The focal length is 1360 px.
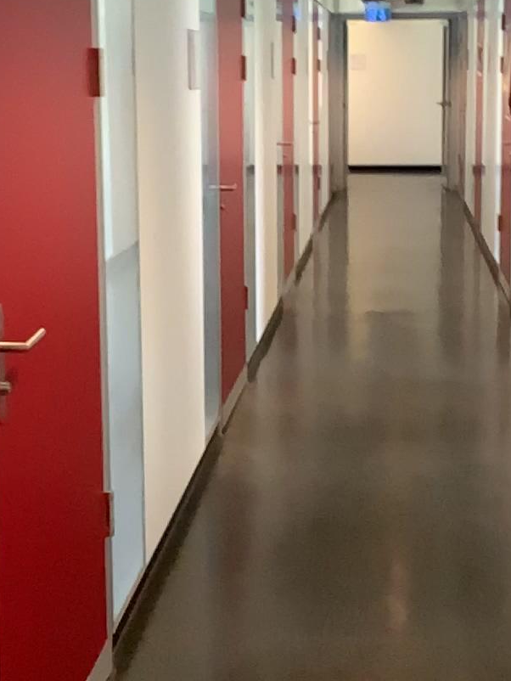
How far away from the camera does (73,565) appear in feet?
10.5

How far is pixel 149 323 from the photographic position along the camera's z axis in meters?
4.34

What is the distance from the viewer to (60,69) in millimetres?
2959

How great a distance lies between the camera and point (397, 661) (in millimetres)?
3677

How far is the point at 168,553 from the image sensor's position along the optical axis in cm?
452

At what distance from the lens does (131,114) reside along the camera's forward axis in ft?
12.9

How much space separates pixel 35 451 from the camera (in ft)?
9.39

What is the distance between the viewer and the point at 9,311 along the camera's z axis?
269cm
